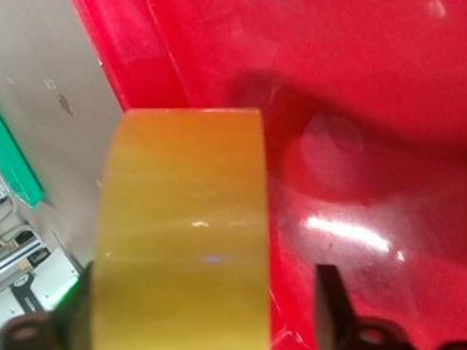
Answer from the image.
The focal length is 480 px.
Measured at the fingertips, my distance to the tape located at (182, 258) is 4.3 cm.
